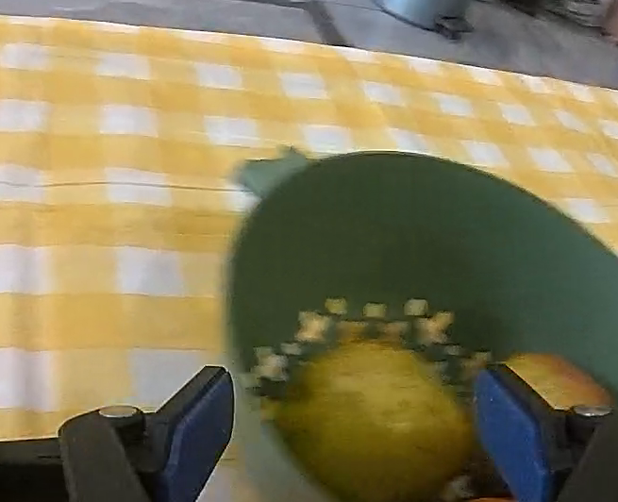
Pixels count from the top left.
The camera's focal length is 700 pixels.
larger camera distance the spot at column 217, row 108 or the yellow-green fruit at column 375, row 427: The spot at column 217, row 108.
the bowl at column 445, row 234 depth value: 31.5 centimetres.
the spot at column 458, row 156 distance from viewpoint: 46.4 centimetres.
more distant: the spot at column 542, row 58 or the spot at column 539, row 284: The spot at column 542, row 58.
distance from the bowl at column 445, row 234 to the yellow-green fruit at column 375, row 427: 11.8 centimetres.
